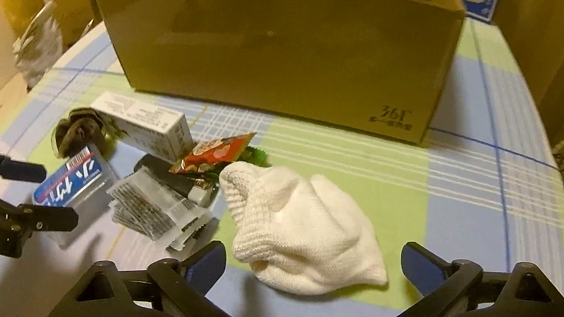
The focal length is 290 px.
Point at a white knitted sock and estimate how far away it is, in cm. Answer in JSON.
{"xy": [305, 233], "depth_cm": 15.4}
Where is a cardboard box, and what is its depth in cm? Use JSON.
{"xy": [283, 48], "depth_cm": 20.9}
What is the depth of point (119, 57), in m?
0.259
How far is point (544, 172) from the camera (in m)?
0.242
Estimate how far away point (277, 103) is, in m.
0.260
